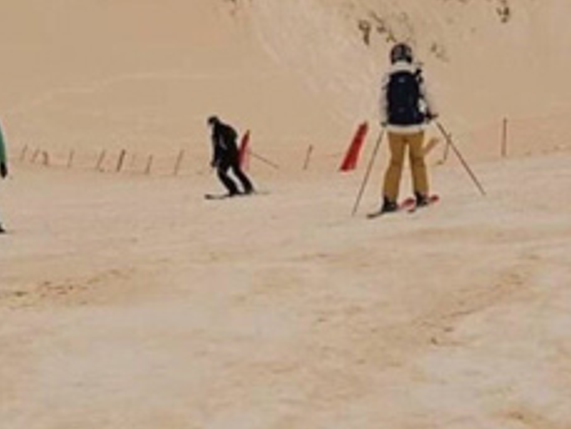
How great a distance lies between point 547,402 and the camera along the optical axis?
4.92m

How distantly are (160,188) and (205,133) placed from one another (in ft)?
121

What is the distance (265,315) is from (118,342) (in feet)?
3.48

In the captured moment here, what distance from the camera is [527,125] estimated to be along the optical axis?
5622 centimetres

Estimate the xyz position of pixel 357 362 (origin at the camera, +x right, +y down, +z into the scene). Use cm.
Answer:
(40, 82, 583)

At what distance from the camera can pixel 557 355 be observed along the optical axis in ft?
18.6

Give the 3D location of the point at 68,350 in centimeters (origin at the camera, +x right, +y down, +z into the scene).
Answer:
(-133, 83, 651)

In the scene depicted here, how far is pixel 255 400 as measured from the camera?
5.28m

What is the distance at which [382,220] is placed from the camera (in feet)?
40.3

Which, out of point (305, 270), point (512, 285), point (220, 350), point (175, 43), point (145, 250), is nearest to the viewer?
point (220, 350)

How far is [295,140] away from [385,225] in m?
47.1

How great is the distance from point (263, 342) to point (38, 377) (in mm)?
1340

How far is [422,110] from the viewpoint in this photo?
42.3 ft

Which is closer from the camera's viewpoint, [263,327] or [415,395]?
[415,395]

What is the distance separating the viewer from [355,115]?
219 ft

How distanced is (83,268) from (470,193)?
7036 mm

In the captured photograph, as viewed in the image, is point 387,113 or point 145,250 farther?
point 387,113

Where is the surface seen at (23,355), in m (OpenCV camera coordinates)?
(-1.58, 0.85, 6.44)

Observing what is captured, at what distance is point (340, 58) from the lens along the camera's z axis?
72.7 metres

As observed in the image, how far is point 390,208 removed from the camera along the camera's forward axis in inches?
512

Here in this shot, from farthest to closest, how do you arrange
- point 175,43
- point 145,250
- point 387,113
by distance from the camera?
point 175,43, point 387,113, point 145,250

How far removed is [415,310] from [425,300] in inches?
11.1

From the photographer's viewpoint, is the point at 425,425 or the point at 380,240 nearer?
the point at 425,425
